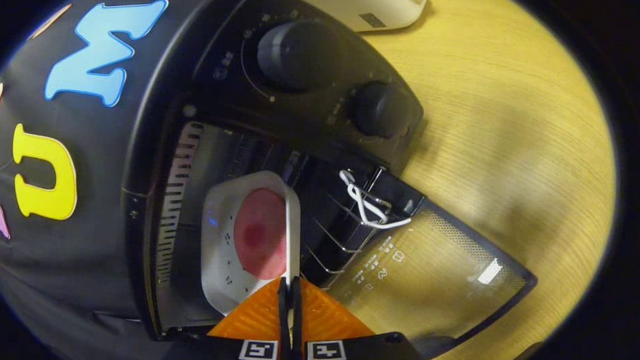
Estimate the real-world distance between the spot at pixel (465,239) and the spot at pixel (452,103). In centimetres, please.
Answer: 13.7
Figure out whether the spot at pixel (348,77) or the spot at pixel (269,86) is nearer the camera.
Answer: spot at pixel (269,86)
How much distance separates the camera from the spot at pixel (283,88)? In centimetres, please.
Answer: 8.6
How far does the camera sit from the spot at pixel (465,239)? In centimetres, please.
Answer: 13.9
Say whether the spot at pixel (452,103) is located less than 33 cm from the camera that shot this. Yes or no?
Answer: yes
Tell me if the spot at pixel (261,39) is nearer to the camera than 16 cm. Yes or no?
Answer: yes
